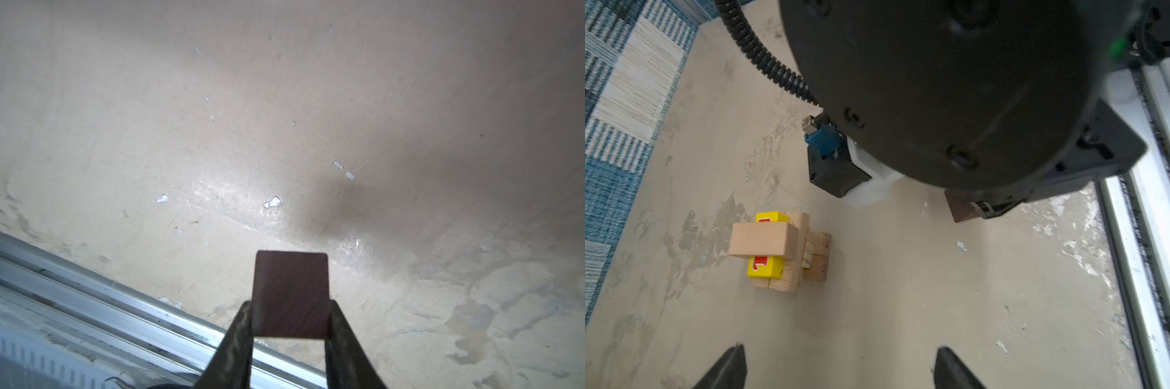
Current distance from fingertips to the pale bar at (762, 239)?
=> 7.2 inches
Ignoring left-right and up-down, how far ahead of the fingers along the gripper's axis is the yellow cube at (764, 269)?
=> 5.6 inches
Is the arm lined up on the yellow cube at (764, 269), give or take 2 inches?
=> nope
